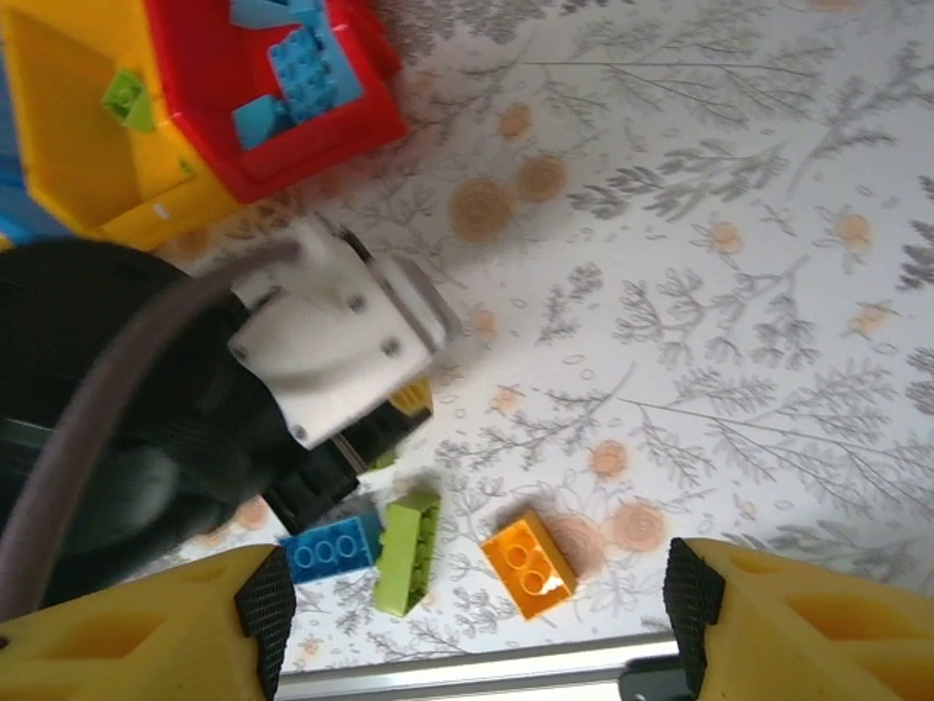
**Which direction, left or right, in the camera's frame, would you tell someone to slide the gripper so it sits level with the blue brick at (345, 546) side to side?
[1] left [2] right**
[1] left

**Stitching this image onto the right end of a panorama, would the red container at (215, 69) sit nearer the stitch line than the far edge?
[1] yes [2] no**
[1] yes

